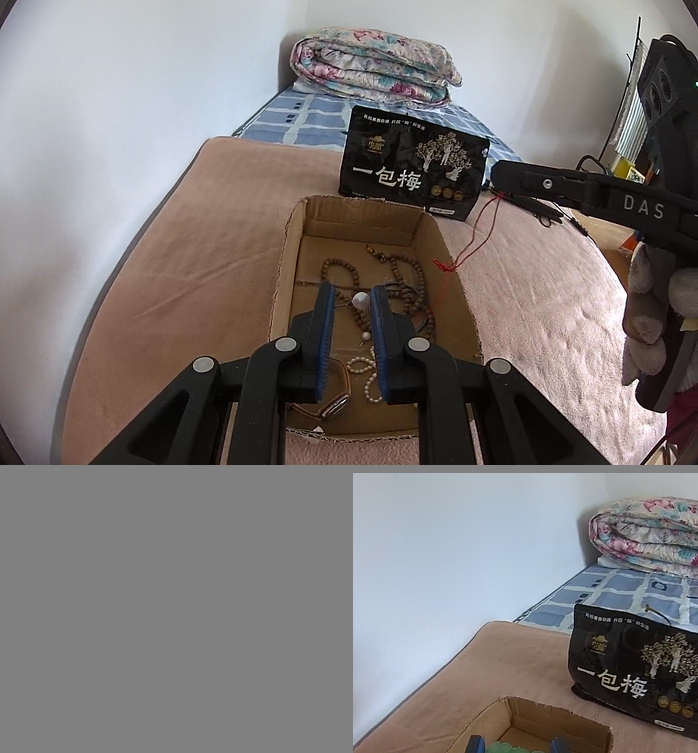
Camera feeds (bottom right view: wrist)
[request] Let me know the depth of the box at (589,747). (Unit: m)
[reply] ~0.284 m
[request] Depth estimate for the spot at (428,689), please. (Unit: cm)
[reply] ~47.3 cm
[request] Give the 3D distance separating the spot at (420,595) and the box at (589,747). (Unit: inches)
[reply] ~16.4 in
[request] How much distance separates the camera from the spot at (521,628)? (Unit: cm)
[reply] ~62.5 cm
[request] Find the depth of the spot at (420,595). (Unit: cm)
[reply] ~49.4 cm
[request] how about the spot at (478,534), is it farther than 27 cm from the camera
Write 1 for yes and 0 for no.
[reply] 1
